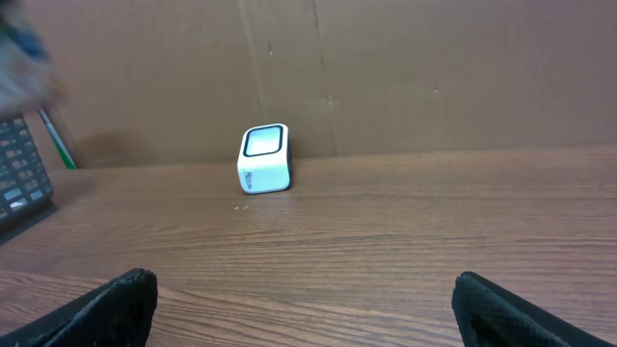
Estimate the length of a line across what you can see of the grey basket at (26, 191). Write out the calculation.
Physical size ≈ 17.1 cm
Edge pixels: (26, 124), (26, 214)
Apparent size = 214 − 124 = 90 px
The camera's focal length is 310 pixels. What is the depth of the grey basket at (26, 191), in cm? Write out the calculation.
Depth = focal length × physical size ÷ apparent size = 310 × 17.1 ÷ 90 = 58.9 cm
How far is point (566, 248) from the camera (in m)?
0.33
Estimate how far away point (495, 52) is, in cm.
48.8
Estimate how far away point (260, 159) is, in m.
0.54
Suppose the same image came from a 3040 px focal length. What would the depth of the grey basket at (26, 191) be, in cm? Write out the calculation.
Depth = focal length × physical size ÷ apparent size = 3040 × 17.1 ÷ 90 = 577.6 cm
